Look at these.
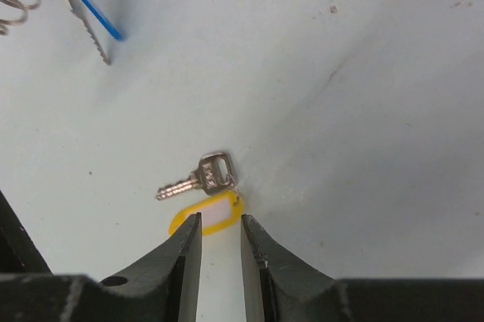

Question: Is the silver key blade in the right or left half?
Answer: Left.

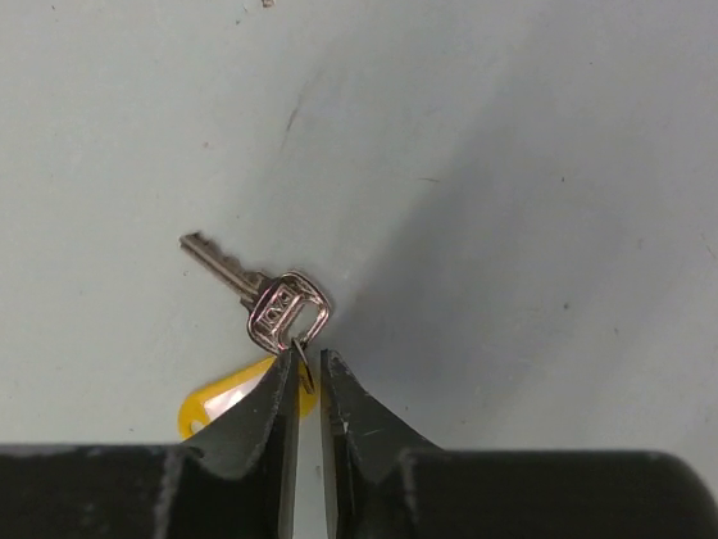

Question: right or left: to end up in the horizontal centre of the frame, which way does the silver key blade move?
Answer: Right.

